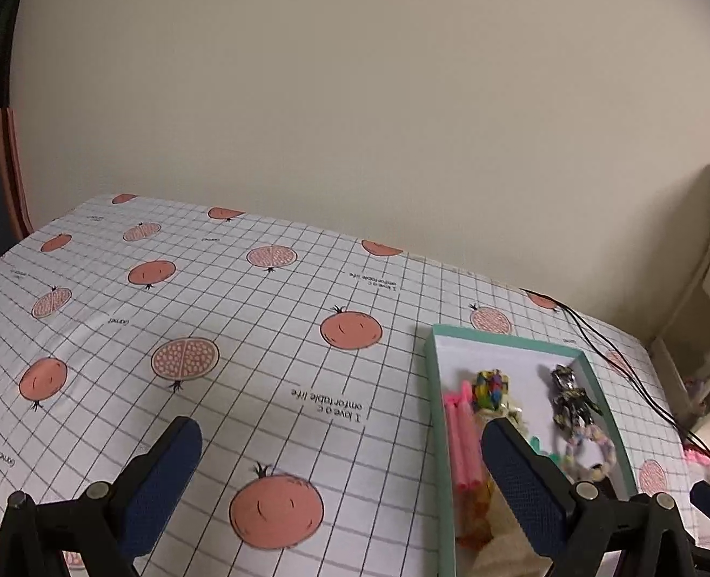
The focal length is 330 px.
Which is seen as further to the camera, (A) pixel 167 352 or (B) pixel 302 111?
(B) pixel 302 111

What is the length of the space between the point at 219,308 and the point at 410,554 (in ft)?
1.064

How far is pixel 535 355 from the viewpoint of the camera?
1.230 ft

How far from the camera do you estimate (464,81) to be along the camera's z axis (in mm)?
430

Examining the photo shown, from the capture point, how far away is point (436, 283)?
486mm

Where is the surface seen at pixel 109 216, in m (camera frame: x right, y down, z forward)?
(-0.497, -0.165, 0.535)

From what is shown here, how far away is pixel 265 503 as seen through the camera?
203 millimetres

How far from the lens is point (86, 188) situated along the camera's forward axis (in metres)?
0.744

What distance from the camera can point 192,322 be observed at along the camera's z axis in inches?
13.52

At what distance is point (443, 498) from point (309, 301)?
274 millimetres

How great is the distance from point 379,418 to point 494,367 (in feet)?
0.531

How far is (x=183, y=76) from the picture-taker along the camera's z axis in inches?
20.63

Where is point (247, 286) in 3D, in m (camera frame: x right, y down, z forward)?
(-0.138, -0.005, 0.411)

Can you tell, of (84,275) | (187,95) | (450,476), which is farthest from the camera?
(187,95)

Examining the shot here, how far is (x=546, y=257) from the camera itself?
0.527 m

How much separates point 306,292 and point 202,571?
13.12 inches

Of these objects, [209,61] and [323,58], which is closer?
[323,58]

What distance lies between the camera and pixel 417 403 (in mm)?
305

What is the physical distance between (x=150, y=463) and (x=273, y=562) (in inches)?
6.84

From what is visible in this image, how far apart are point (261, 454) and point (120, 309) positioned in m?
0.263

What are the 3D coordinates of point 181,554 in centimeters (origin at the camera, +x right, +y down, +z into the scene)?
(-12.2, 18.3, 15.2)

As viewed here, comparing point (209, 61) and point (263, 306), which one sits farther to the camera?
point (209, 61)

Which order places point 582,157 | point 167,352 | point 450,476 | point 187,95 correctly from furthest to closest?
point 187,95 → point 582,157 → point 167,352 → point 450,476
